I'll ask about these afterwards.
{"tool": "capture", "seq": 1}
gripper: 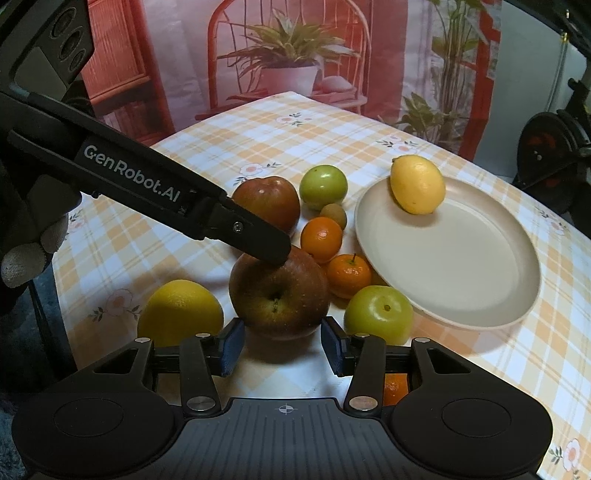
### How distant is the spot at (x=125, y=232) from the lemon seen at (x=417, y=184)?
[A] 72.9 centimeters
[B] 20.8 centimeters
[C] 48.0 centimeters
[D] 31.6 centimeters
D

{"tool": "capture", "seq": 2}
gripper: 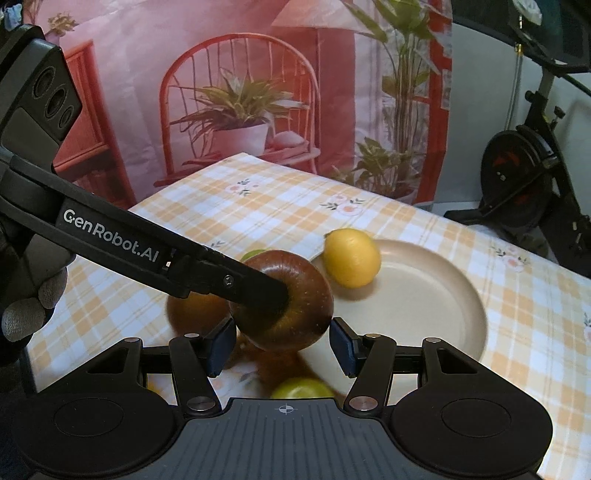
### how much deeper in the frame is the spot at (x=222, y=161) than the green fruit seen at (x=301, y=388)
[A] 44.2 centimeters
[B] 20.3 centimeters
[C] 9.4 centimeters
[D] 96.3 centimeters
A

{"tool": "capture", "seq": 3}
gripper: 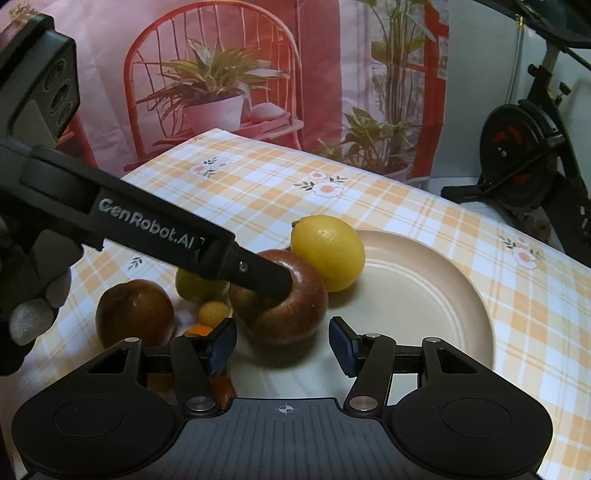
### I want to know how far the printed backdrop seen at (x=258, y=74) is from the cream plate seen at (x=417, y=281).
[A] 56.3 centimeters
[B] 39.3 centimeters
A

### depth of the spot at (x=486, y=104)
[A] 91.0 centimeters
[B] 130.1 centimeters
A

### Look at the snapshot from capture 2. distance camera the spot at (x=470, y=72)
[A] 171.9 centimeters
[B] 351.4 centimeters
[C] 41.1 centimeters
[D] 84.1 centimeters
D

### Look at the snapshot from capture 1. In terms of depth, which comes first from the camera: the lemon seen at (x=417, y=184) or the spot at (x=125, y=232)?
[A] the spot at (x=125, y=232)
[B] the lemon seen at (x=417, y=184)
B

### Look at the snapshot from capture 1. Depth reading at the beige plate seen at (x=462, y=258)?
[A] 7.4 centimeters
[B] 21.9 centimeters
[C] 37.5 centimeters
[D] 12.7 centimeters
B

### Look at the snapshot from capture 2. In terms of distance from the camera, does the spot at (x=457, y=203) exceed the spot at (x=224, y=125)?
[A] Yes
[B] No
A

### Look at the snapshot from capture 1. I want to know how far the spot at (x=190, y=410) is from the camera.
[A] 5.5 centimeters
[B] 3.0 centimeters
A

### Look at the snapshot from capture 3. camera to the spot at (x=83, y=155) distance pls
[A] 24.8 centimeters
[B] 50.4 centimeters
B

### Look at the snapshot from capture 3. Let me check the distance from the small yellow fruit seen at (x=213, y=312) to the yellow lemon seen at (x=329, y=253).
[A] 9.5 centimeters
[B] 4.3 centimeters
A

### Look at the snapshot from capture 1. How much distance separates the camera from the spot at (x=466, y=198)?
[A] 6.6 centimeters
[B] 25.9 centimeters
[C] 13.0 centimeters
B

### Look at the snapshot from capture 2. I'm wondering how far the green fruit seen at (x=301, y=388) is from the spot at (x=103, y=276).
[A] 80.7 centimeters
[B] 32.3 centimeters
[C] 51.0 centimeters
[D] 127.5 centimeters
B

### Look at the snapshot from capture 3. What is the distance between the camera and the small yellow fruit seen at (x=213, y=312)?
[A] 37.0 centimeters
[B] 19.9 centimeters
B

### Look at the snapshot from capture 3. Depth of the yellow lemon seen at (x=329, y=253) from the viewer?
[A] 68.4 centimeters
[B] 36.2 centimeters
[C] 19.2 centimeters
C

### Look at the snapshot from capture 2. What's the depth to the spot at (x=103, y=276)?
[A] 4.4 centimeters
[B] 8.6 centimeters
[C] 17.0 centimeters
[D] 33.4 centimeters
D

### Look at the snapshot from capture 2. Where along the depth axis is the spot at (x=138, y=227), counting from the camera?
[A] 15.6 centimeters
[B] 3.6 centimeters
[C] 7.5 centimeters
C

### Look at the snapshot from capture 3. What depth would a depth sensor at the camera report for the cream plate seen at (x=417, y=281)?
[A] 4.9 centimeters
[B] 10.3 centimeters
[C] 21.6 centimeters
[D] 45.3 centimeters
C

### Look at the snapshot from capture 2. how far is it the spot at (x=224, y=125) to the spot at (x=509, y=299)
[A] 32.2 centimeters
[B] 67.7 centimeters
B

